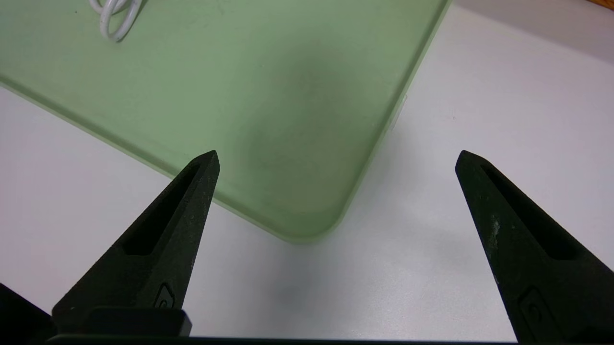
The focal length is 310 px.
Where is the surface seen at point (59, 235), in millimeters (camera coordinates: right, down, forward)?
(-205, 50, 252)

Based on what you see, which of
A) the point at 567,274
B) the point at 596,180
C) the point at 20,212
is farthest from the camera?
the point at 20,212

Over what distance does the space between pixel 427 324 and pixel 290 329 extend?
9.8 cm

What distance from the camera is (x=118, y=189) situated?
0.827ft

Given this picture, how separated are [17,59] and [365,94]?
12.05 inches

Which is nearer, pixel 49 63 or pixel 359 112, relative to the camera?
pixel 359 112

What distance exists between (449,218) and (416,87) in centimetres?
10.2

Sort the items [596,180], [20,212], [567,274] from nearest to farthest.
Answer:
[567,274] < [596,180] < [20,212]

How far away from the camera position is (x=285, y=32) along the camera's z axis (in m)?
0.254

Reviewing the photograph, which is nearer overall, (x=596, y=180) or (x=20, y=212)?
(x=596, y=180)

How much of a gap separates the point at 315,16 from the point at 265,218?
0.168m

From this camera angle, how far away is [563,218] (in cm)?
22.0

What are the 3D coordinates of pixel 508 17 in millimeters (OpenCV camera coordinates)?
(156, -123, 241)

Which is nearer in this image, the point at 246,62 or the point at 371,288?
the point at 371,288

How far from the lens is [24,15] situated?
0.278 meters

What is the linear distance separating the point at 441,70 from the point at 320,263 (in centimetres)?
17.5

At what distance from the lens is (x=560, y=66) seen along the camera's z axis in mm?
233

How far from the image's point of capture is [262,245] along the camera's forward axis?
236 millimetres

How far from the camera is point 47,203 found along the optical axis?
10.10 inches

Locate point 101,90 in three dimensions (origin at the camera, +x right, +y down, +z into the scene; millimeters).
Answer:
(-177, -72, 263)

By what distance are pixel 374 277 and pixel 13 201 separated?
30.3cm

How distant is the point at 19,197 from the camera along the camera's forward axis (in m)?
0.259

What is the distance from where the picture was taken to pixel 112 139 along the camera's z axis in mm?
257
